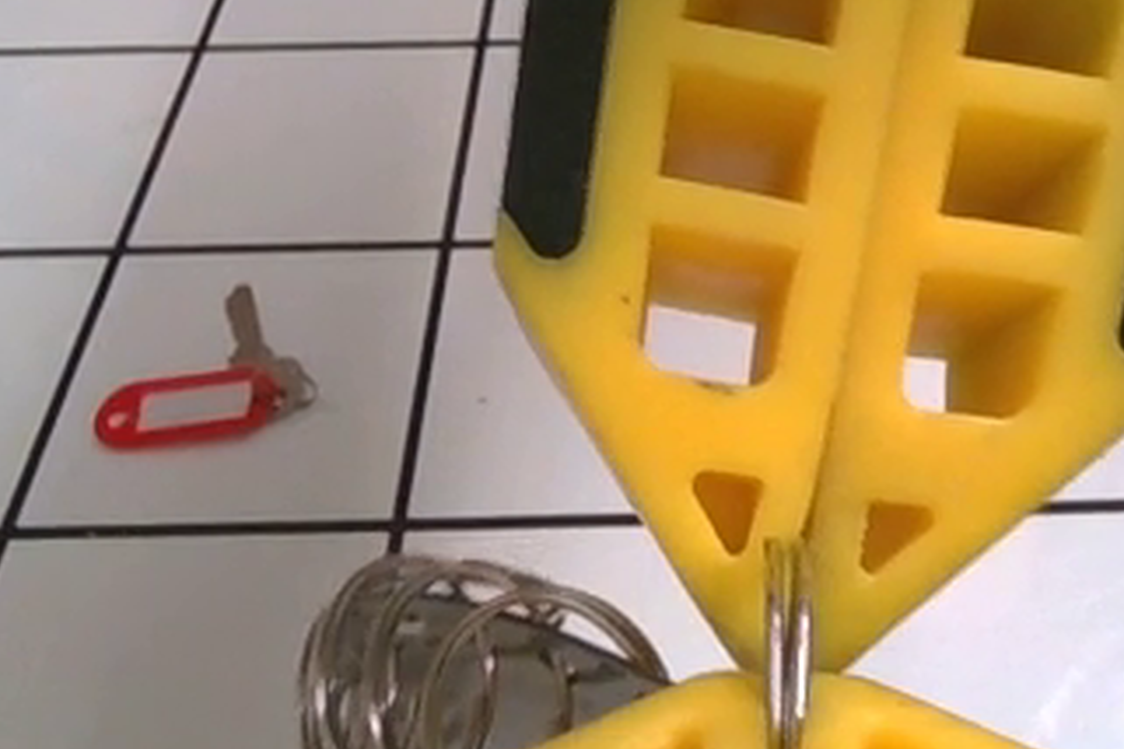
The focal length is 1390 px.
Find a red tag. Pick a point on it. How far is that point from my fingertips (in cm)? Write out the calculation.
Where the fingertips would meet: pixel (784, 742), depth ~ 9.4 cm
Red tag: pixel (127, 421), depth ~ 37.1 cm
Forward = object depth - fingertip depth = 37.1 - 9.4 = 27.7 cm
Right of the fingertips ~ -17.3 cm
Down from the fingertips ~ 1.5 cm
Total distance = sqrt(forward**2 + right**2 + down**2) = sqrt(27.7**2 + (-17.3)**2 + 1.5**2) = 32.7 cm
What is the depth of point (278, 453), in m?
0.37
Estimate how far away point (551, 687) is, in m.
0.31
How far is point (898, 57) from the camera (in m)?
0.10
